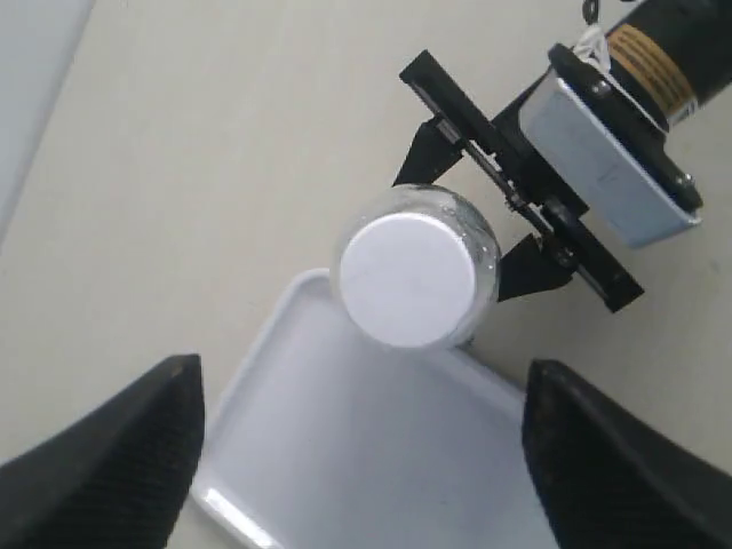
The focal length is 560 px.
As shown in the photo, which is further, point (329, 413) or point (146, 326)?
point (146, 326)

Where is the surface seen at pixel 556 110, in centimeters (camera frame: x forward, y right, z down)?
(19.9, 6.8, -4.9)

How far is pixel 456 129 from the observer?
0.921ft

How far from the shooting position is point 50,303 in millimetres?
446

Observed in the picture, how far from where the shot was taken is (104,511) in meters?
0.08

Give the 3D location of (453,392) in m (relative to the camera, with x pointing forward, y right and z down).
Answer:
(0.370, 0.059, 0.094)

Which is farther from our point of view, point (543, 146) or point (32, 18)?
point (32, 18)

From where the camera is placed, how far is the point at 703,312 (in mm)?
340

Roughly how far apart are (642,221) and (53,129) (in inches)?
17.38

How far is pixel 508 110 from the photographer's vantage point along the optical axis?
0.871 feet

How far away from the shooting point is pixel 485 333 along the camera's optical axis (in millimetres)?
369

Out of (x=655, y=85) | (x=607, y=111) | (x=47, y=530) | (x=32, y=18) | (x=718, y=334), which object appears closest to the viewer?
(x=47, y=530)

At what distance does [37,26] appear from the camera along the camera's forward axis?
42.8 centimetres

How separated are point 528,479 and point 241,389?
20.0cm

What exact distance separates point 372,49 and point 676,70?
21.5 cm

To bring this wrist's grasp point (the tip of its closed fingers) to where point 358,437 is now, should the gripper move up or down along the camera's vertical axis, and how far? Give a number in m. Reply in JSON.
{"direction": "down", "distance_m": 0.095}

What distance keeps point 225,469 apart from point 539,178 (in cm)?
29.6

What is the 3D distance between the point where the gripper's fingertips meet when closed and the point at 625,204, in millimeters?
130

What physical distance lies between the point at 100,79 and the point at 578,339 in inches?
15.94

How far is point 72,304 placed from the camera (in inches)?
17.38

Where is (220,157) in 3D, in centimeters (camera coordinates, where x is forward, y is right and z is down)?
(42.2, -10.7, -6.9)

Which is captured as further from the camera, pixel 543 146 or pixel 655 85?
pixel 655 85

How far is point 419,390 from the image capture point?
0.38m

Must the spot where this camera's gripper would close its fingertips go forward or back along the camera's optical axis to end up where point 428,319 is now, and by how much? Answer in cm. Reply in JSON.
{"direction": "forward", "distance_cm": 3.3}

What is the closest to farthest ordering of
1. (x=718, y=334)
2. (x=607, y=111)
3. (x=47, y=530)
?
(x=47, y=530) → (x=607, y=111) → (x=718, y=334)

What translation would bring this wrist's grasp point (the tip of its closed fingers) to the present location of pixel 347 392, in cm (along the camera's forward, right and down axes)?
(26.6, -1.3, 6.7)

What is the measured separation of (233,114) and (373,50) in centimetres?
11.3
